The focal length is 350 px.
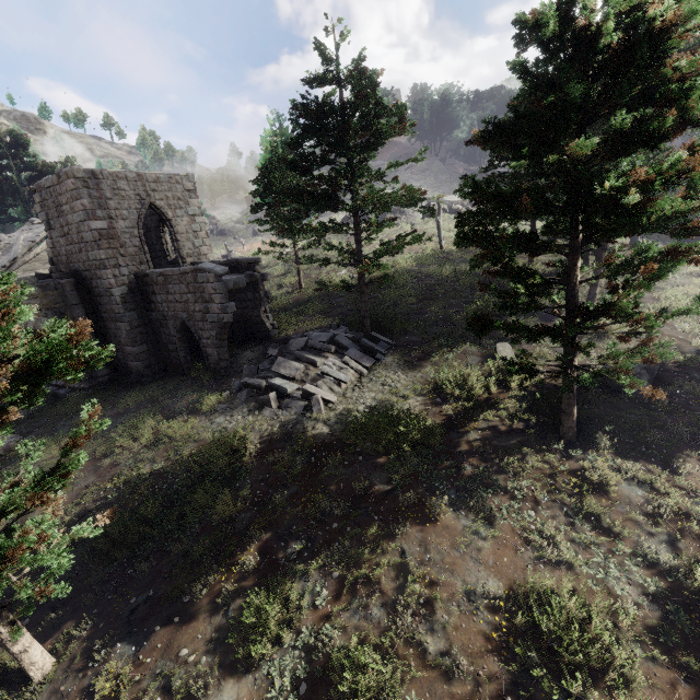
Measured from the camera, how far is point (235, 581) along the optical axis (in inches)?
279

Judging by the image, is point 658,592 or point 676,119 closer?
point 676,119

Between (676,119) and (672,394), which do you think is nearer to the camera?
(676,119)

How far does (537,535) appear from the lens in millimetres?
6859

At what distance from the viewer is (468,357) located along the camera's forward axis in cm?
1302

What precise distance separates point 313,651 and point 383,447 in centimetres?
454

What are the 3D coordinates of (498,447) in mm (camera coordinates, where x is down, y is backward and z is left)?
(2508, -8969, -3798)

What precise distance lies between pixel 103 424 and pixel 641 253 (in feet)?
36.9

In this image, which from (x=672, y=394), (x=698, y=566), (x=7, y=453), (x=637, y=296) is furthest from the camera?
(x=7, y=453)

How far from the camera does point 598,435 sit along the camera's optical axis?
884cm

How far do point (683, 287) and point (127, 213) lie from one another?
26.8m

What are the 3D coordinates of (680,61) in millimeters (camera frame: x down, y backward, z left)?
(-4108, -4988, -4715)

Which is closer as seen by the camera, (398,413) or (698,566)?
(698,566)

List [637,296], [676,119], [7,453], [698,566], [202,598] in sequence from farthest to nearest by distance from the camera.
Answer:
[7,453] > [637,296] > [202,598] > [698,566] > [676,119]

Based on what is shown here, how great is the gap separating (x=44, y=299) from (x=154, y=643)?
52.7 ft

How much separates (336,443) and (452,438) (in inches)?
130

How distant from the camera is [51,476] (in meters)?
5.90

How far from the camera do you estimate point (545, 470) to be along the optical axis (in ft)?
26.9

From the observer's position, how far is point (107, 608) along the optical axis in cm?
755

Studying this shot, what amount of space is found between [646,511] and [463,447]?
3.72 meters

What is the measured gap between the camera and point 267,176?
72.9 ft

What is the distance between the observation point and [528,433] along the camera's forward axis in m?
9.23

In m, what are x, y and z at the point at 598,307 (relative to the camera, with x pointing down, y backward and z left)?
(-0.76, -6.32, -4.50)
